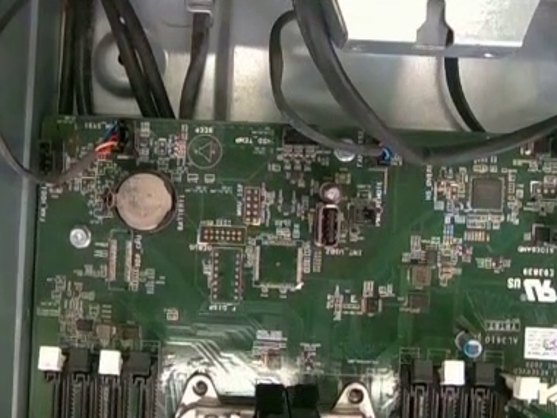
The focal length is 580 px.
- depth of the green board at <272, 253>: 8.3 inches
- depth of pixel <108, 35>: 8.7 inches
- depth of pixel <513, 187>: 8.3 inches
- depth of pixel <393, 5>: 5.0 inches
